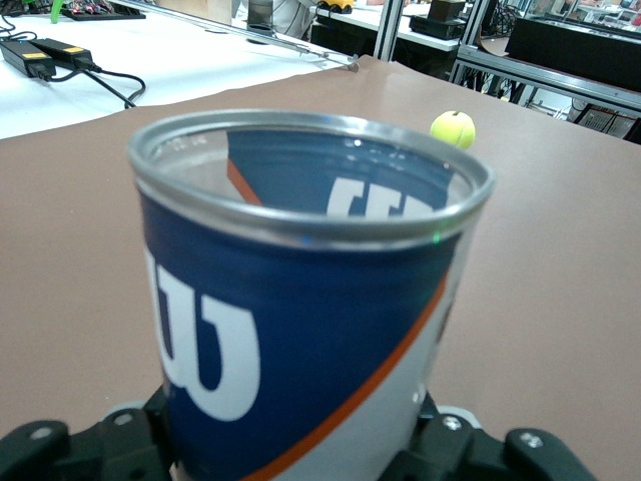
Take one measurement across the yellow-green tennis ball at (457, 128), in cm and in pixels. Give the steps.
Real span ≈ 6.4 cm
Opposite edges: (434, 119), (475, 135)
Span in the image = sqrt((475 - 434)^2 + (135 - 119)^2) = 44 px
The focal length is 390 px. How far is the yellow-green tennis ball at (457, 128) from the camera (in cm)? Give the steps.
Depth = focal length * real span / span in the image = 390 * 6.4 / 44 = 56.7 cm
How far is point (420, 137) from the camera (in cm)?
12.6
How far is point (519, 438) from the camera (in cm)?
10.2
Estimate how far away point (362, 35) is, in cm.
168.8
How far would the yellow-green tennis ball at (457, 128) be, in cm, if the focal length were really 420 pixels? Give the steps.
Depth = focal length * real span / span in the image = 420 * 6.4 / 44 = 61.1 cm
